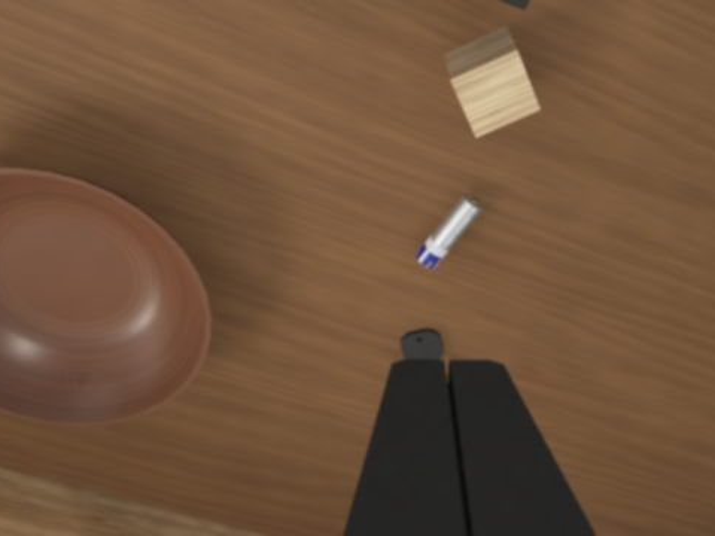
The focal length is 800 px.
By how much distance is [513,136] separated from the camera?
1.489 feet

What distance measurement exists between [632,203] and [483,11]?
0.15m

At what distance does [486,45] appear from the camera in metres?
0.41

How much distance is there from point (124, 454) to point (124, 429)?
27 millimetres

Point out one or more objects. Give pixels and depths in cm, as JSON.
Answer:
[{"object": "battery", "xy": [449, 231], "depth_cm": 47.4}, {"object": "key", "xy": [422, 344], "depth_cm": 53.7}, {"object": "cube", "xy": [490, 82], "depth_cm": 39.9}, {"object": "bowl", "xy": [46, 297], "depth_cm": 51.4}]

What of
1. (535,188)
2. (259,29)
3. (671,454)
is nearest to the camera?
(259,29)

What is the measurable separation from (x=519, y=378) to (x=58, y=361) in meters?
0.31

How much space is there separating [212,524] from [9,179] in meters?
0.36

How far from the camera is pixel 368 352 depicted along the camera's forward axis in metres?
0.55

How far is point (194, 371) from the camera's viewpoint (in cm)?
49.8

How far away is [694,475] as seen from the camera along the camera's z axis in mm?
618

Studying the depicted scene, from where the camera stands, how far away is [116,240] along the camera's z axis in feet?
1.61

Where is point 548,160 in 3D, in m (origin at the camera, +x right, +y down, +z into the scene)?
(0.110, -0.062, 0.462)

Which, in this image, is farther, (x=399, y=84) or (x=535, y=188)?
(x=535, y=188)

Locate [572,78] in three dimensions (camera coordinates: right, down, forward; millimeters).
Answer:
(117, -103, 434)

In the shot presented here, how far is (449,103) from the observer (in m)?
0.44

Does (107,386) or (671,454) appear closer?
(107,386)

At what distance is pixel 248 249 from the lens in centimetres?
49.8
